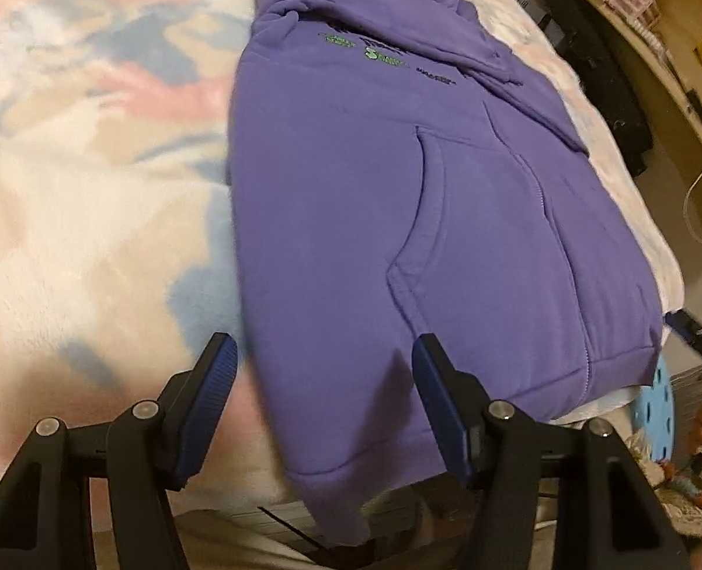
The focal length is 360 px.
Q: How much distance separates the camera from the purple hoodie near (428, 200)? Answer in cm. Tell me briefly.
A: In camera coordinates, the purple hoodie near (428, 200) has a depth of 20.3cm.
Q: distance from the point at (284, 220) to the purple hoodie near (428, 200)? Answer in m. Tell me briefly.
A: Taking depth into account, the point at (284, 220) and the purple hoodie near (428, 200) are 0.089m apart.
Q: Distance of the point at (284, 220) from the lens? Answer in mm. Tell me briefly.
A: The estimated depth of the point at (284, 220) from the camera is 159mm.
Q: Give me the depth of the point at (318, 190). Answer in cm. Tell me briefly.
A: From the viewpoint of this photo, the point at (318, 190) is 17.6cm away.
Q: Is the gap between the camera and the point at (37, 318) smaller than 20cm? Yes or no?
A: yes
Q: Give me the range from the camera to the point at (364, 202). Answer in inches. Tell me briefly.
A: Seen from the camera, the point at (364, 202) lies at a depth of 7.3in.
